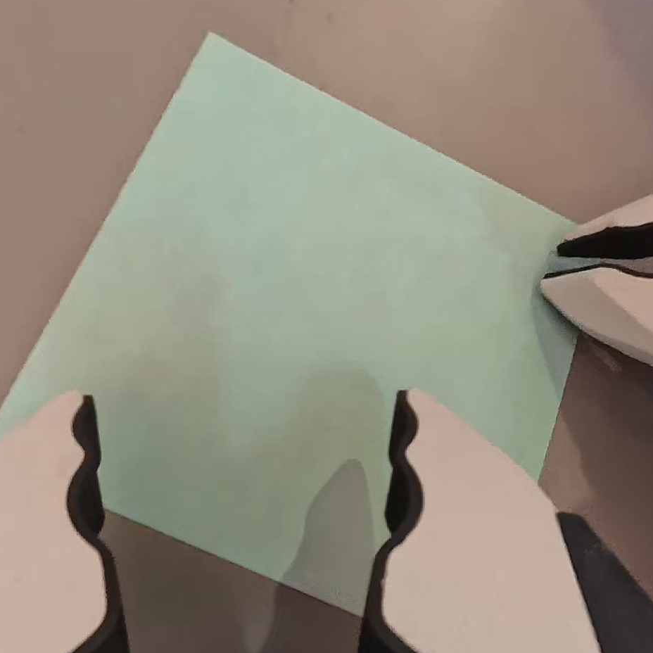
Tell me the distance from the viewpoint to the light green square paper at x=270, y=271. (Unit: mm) It's 180 mm away.
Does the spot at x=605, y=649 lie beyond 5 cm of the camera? Yes.
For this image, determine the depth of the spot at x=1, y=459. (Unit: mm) It's roughly 90 mm from the lens.
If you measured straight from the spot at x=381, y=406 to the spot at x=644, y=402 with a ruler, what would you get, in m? Around 0.094 m.
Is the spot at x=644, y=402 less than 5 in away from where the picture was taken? No.
